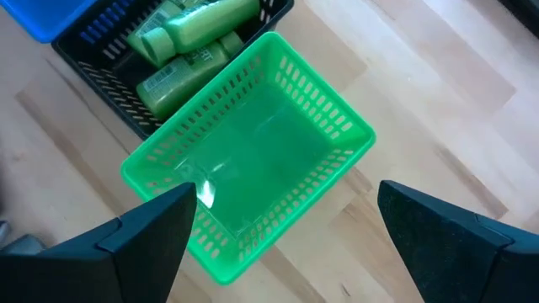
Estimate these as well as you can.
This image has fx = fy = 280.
Need to know: does aligning with the green basket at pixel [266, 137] require a leftward move of the jaws?

yep

Determine the left-right offset of the label at pixel [152, 20] from the fingertips. A rough figure will do.

Something like 0.11 meters to the left.

Along the approach axis only, how far from the fingertips to the label at pixel [152, 20]? A rough figure will do.

Roughly 0.15 meters ahead of the tips.

